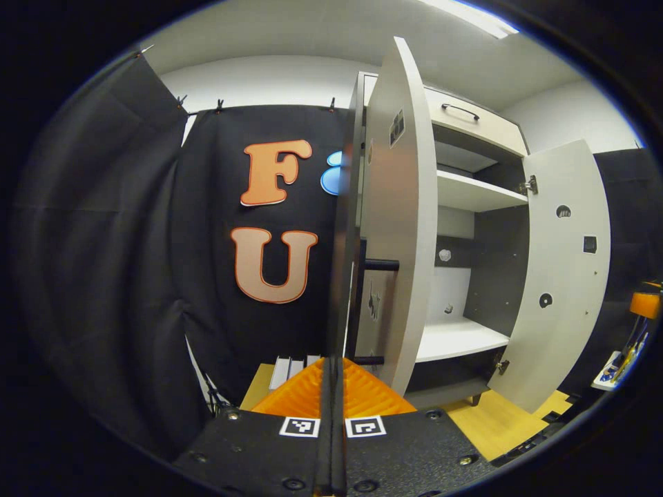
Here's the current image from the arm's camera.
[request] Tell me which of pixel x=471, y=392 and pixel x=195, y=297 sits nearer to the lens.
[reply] Pixel x=471, y=392.
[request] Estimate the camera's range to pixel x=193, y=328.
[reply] 17.9 inches.
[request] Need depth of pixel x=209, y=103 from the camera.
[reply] 16.7 inches.
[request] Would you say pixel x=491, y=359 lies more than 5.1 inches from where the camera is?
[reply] Yep.
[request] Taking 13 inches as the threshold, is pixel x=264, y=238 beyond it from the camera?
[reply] Yep.
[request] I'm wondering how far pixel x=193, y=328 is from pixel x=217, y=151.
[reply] 19.7 inches.
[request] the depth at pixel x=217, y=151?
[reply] 16.9 inches.
